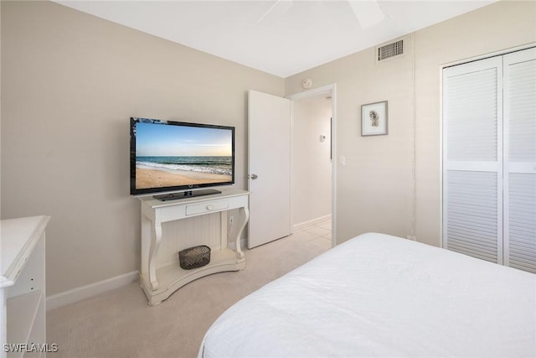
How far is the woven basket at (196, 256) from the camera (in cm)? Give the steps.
Edges: (178, 261), (210, 253)
Real size ≈ 32.7 cm
Apparent size = √((210 − 178)² + (261 − 253)²) = 33 px
Focal length ≈ 230 px
Depth = focal length × real size / apparent size = 230 × 32.7 / 33 = 227.9 cm
